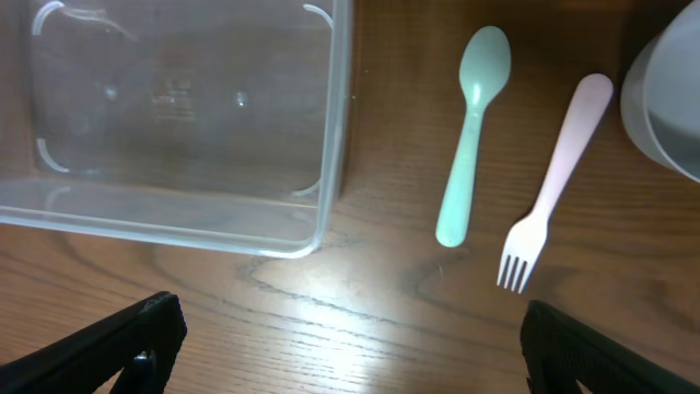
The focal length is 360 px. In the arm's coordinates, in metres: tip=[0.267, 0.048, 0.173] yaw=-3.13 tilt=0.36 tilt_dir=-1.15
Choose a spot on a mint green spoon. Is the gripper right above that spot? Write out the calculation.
Mint green spoon: at (485, 70)
Spot straight below the gripper: (383, 216)
Offset right in the picture ~ 0.070 m
Offset up in the picture ~ 0.105 m
Picture right, in the arm's axes = (cos(yaw), sin(yaw)) = (cos(-3.13), sin(-3.13)) = (-1.000, -0.012)
Picture up, in the arm's axes = (-sin(yaw), cos(yaw)) = (0.012, -1.000)
Move = offset right * picture right + offset up * picture up = 0.070 * (-1.000, -0.012) + 0.105 * (0.012, -1.000) = (-0.069, -0.106) m
Goal = tip + move = (0.267, 0.048) + (-0.069, -0.106) = (0.198, -0.058) m
Length of the move = sqrt((-0.069)**2 + (-0.106)**2) = 0.126 m
Lined up (within 0.02 m)? 0.126 >= 0.02, so no
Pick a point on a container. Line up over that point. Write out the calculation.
Container: at (173, 97)
Spot straight below the gripper: (383, 216)
Offset right in the picture ~ -0.173 m
Offset up in the picture ~ 0.094 m
Picture right, in the arm's axes = (cos(yaw), sin(yaw)) = (cos(-3.13), sin(-3.13)) = (-1.000, -0.012)
Picture up, in the arm's axes = (-sin(yaw), cos(yaw)) = (0.012, -1.000)
Move = offset right * picture right + offset up * picture up = -0.173 * (-1.000, -0.012) + 0.094 * (0.012, -1.000) = (0.174, -0.092) m
Goal = tip + move = (0.267, 0.048) + (0.174, -0.092) = (0.441, -0.044) m
Length of the move = sqrt(0.174**2 + (-0.092)**2) = 0.197 m
Lined up before moving (within 0.02 m)? 0.197 >= 0.02, so no
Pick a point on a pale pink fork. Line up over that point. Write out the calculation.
Pale pink fork: at (526, 241)
Spot straight below the gripper: (383, 216)
Offset right in the picture ~ 0.105 m
Offset up in the picture ~ -0.015 m
Picture right, in the arm's axes = (cos(yaw), sin(yaw)) = (cos(-3.13), sin(-3.13)) = (-1.000, -0.012)
Picture up, in the arm's axes = (-sin(yaw), cos(yaw)) = (0.012, -1.000)
Move = offset right * picture right + offset up * picture up = 0.105 * (-1.000, -0.012) + (-0.015) * (0.012, -1.000) = (-0.105, 0.014) m
Goal = tip + move = (0.267, 0.048) + (-0.105, 0.014) = (0.162, 0.062) m
Length of the move = sqrt((-0.105)**2 + 0.014**2) = 0.106 m
Lined up before moving (within 0.02 m)? 0.106 >= 0.02, so no
